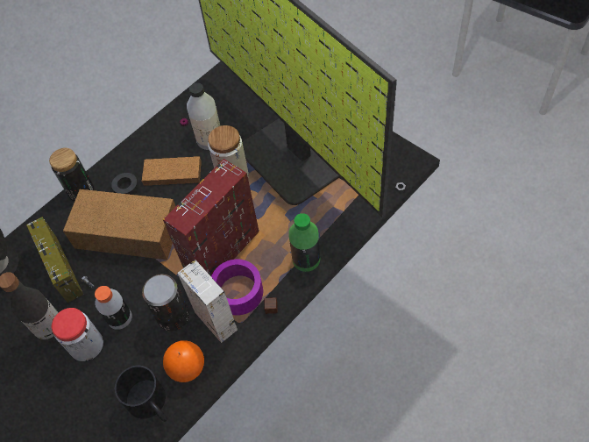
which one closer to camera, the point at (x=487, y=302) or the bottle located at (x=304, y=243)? bottle located at (x=304, y=243)
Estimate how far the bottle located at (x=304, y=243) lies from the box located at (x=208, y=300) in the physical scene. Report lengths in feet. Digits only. 0.7
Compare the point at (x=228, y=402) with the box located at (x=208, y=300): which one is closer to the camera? box located at (x=208, y=300)
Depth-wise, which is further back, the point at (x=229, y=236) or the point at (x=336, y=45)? point at (x=229, y=236)
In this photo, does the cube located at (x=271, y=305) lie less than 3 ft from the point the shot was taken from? no
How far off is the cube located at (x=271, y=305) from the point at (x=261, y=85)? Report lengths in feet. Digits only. 1.5
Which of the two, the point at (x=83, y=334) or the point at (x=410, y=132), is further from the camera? point at (x=410, y=132)
